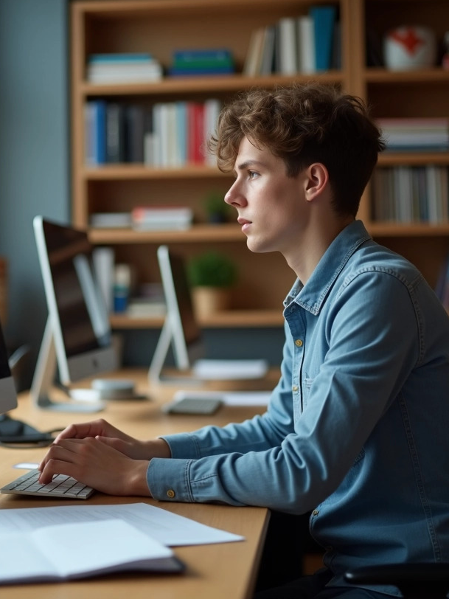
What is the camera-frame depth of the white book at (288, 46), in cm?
367.4
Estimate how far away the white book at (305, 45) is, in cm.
366.2
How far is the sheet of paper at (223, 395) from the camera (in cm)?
266.6
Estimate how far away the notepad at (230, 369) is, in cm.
325.8
